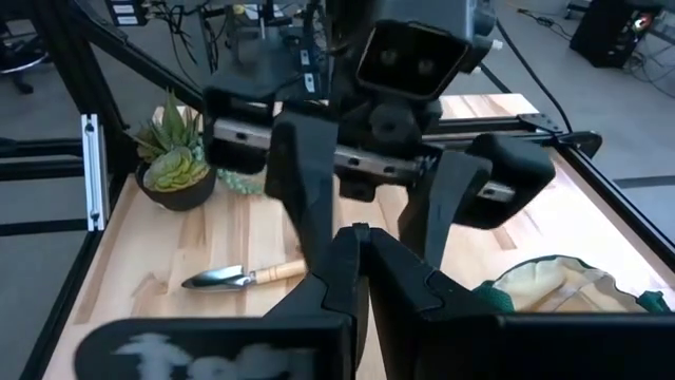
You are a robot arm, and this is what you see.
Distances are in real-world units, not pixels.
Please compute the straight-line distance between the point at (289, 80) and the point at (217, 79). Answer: 199.2 cm
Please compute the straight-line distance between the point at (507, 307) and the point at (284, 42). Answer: 267.6 cm
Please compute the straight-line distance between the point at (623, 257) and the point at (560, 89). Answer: 258.2 cm
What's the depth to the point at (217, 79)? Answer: 18.1 cm
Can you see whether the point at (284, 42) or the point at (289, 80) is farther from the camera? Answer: the point at (284, 42)
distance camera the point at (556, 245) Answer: 46.0 cm
